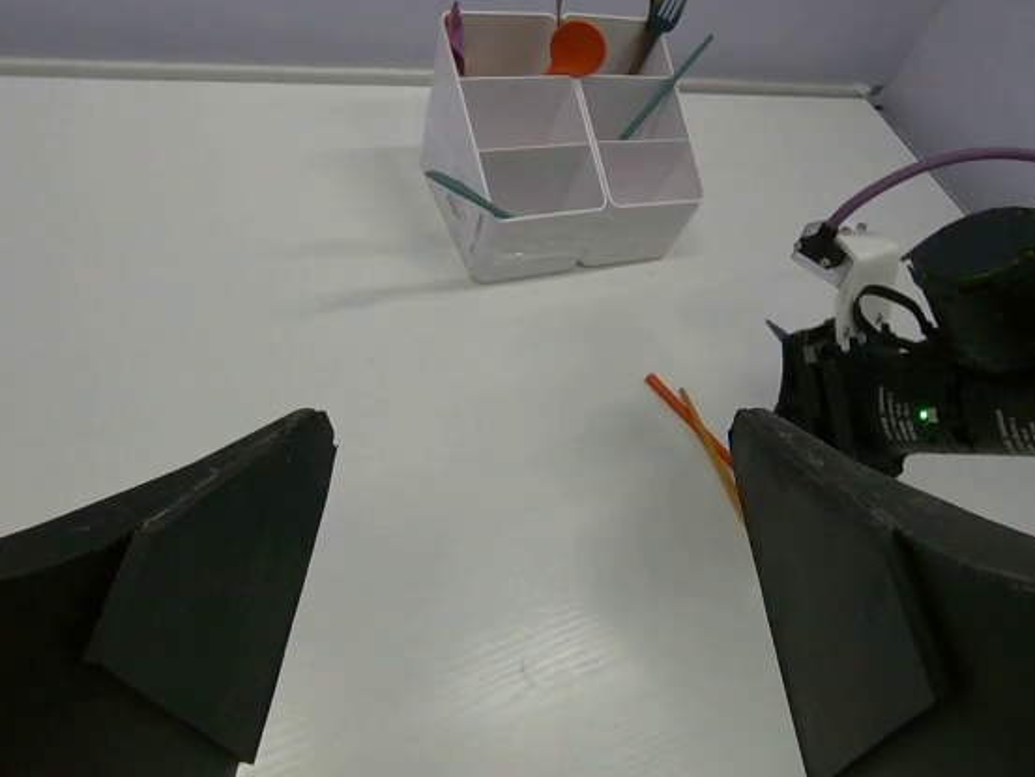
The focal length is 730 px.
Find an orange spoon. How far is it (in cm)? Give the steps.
Position in the image: (577, 45)
Edge pixels: (550, 46), (606, 52)
Size in the image = √((606 − 550)² + (52 − 46)²) = 56 px
Actual size ≈ 4.2 cm
Depth = focal length × actual size / size in the image = 730 × 4.2 / 56 = 54.8 cm
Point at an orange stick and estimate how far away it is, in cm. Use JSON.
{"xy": [659, 388], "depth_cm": 54.3}
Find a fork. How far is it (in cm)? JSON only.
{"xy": [663, 17], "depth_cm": 59.0}
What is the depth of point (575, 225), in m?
0.538
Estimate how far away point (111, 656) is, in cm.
7.6
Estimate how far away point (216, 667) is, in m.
0.099
